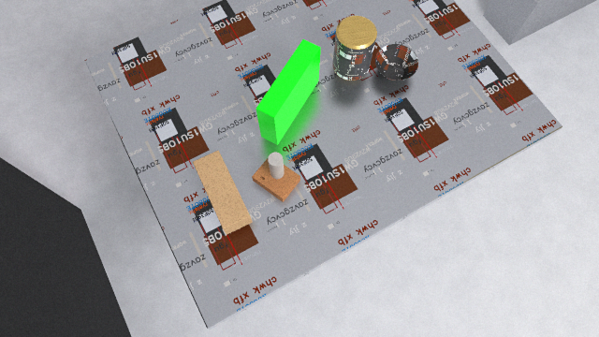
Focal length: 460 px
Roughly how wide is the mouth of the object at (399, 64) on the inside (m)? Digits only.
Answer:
0.081
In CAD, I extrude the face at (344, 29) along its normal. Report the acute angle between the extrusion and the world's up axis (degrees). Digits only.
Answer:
0
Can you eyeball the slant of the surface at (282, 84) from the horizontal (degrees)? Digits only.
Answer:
0
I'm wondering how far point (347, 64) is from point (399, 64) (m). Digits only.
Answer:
0.127
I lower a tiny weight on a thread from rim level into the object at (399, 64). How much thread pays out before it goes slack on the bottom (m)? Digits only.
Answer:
0.032
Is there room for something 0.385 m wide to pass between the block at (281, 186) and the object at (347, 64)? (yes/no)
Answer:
No
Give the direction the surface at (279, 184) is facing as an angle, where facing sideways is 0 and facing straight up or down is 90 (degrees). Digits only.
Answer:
90
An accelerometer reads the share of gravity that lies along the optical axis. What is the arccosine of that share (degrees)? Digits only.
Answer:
22
